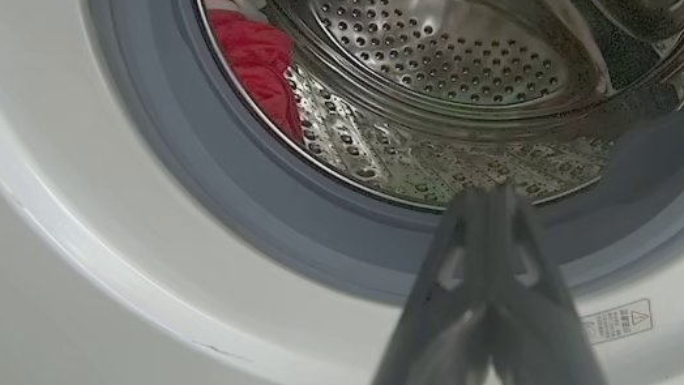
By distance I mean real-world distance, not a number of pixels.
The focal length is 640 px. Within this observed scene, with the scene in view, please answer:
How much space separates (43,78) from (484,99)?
1.545 feet

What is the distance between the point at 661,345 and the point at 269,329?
0.248 m

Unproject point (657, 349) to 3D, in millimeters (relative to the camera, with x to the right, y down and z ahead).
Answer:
(192, 99, 372)

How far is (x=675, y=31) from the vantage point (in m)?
0.614

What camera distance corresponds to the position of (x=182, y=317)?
0.438m

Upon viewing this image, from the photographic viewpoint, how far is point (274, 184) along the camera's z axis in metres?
0.411

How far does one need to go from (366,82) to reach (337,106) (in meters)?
0.049

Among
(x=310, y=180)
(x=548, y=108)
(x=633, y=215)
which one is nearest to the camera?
(x=633, y=215)

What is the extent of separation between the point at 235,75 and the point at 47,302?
0.583ft

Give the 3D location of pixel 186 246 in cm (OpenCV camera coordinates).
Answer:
(-9.0, 3.2, 42.0)

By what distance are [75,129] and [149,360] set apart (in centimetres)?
15.9

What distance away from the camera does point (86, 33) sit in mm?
351

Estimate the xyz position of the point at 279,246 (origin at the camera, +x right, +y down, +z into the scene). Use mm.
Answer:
(-34, 31, 398)

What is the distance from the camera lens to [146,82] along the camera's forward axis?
357 millimetres

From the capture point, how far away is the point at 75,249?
0.417m

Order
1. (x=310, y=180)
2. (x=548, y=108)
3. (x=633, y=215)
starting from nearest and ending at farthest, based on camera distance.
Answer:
1. (x=633, y=215)
2. (x=310, y=180)
3. (x=548, y=108)

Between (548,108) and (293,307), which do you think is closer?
(293,307)

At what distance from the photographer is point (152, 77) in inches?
13.99

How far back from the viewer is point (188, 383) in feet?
1.513

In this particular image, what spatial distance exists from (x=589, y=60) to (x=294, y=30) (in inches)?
12.74

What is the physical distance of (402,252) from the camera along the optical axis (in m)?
0.408
